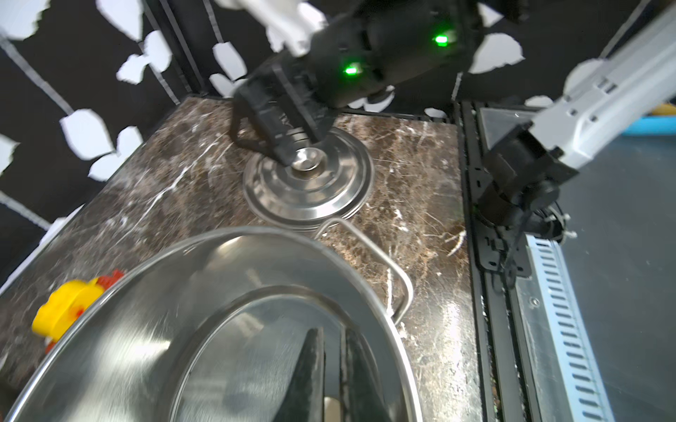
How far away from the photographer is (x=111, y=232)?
1.397ft

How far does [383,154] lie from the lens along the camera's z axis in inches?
19.72

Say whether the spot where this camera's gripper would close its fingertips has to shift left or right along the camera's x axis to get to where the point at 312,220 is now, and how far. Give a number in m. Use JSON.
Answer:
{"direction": "left", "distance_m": 0.035}

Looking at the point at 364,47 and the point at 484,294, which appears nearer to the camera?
the point at 364,47

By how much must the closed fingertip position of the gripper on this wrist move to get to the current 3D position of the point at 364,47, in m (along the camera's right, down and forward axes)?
(0.021, -0.148, 0.062)

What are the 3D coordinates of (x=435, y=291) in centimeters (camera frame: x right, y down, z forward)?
(14.9, 11.8, 34.3)

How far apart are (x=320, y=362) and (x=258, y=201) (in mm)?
398

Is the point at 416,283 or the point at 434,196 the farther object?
the point at 434,196

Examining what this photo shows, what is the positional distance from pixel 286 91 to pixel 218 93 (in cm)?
69.4

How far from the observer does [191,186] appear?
478mm

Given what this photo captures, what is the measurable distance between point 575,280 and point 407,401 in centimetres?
35.8

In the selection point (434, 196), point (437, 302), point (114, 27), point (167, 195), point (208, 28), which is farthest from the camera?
point (208, 28)

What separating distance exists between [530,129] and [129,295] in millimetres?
450

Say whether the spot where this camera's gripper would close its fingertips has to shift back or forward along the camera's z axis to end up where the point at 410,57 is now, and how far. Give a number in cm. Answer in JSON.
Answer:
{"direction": "forward", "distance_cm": 5.4}

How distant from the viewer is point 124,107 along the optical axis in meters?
0.54

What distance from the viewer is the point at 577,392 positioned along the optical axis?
27.1cm

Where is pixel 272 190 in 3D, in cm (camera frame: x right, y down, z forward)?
(-11.4, -2.4, 45.0)

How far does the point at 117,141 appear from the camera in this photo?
21.16 inches

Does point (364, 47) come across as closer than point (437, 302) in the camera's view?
Yes

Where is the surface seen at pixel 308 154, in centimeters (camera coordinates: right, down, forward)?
(-4.7, -9.3, 47.0)

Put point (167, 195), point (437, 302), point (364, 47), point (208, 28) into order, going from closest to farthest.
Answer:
point (364, 47) < point (437, 302) < point (167, 195) < point (208, 28)

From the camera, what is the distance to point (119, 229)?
42.9 cm

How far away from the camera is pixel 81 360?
7.35 inches

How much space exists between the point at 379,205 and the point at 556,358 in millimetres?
295

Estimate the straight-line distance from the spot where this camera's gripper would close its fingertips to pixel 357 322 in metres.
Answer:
0.20

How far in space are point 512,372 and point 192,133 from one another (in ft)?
2.36

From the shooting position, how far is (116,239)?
418 mm
